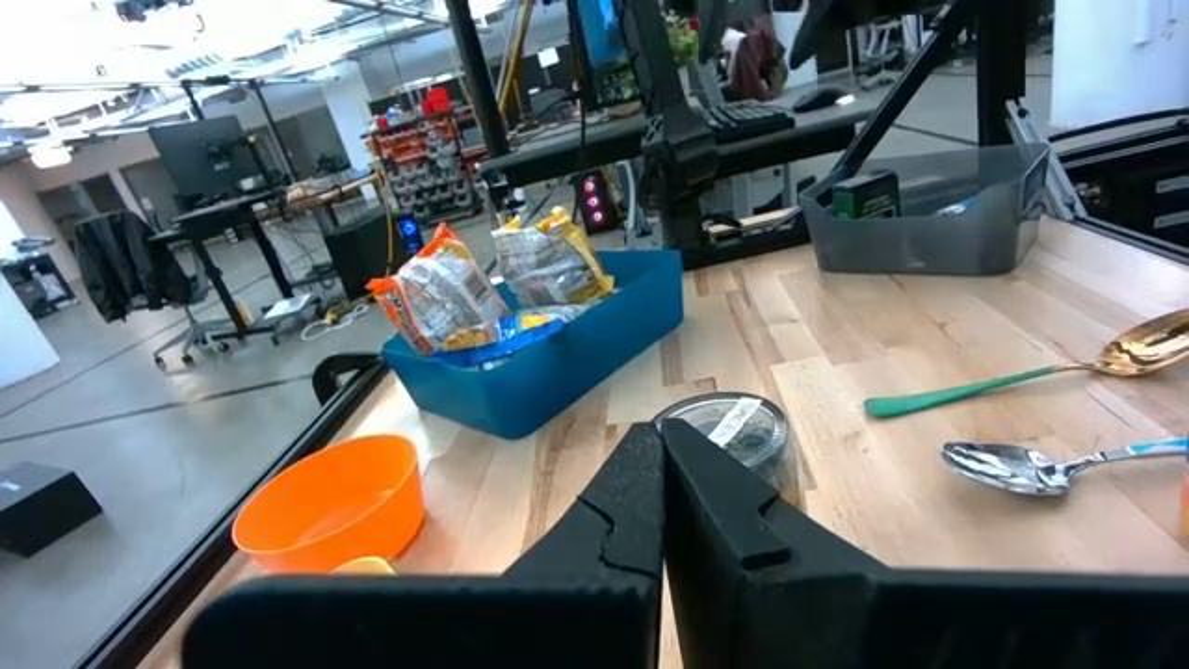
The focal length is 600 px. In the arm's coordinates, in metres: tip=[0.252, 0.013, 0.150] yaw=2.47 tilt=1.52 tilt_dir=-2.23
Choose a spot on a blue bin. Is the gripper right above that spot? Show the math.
Blue bin: pixel (506, 398)
Going straight down, the gripper lands: below the image
Offset right in the image ~ -0.123 m
Offset up in the image ~ 0.316 m
Image right, in the arm's axes = (cos(yaw), sin(yaw)) = (cos(2.47), sin(2.47)) = (-0.783, 0.622)
Image up, in the arm's axes = (-sin(yaw), cos(yaw)) = (-0.622, -0.783)
Move = offset right * image right + offset up * image up = -0.123 * (-0.783, 0.622) + 0.316 * (-0.622, -0.783) = (-0.100, -0.324) m
Goal = tip + move = (0.252, 0.013) + (-0.100, -0.324) = (0.152, -0.311) m
Length of the move = sqrt((-0.100)**2 + (-0.324)**2) = 0.339 m
Lined up (within 0.02 m)? 0.339 >= 0.02, so no
